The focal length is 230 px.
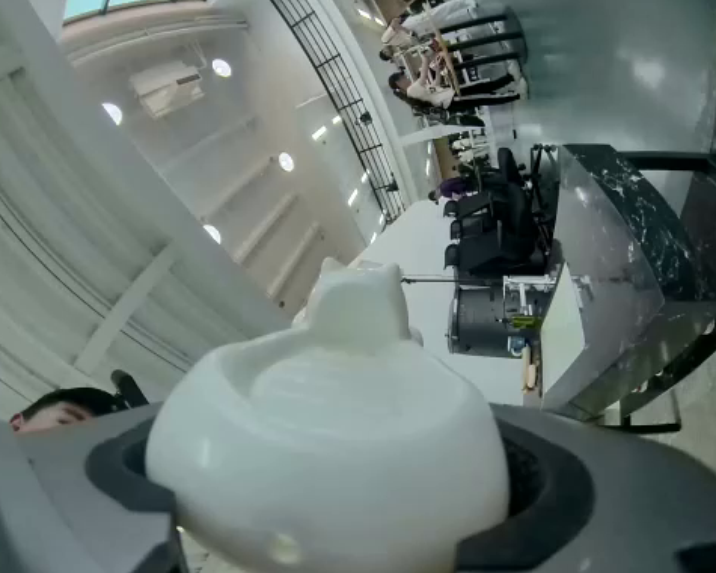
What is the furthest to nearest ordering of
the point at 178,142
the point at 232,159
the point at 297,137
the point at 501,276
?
the point at 297,137 → the point at 232,159 → the point at 178,142 → the point at 501,276

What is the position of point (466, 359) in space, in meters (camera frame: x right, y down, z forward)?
(0.798, 0.519, 1.577)

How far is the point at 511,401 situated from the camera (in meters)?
1.394

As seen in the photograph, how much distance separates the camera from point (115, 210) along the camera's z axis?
93.8 cm

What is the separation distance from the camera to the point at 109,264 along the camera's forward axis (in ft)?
3.066

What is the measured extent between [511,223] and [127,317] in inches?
118.96

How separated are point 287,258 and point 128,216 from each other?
5.707 metres

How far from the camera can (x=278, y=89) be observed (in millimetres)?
4748

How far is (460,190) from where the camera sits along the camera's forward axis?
135.06 inches

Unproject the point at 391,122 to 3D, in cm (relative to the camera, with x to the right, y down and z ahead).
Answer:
(94.0, -401.1, 501.9)

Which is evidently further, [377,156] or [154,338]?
[377,156]

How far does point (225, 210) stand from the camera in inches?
190.61

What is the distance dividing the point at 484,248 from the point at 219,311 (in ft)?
8.115

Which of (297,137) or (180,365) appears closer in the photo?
(180,365)

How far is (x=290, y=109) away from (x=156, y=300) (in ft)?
20.911

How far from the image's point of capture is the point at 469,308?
1.942 meters

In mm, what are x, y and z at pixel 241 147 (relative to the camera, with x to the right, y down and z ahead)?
(-2970, -3813, 5055)

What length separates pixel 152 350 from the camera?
1161 mm

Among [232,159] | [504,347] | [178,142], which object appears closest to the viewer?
[504,347]

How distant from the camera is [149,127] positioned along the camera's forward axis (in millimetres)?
2914

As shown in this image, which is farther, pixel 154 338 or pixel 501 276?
pixel 501 276

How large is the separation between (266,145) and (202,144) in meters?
2.059

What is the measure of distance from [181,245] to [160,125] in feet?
15.235
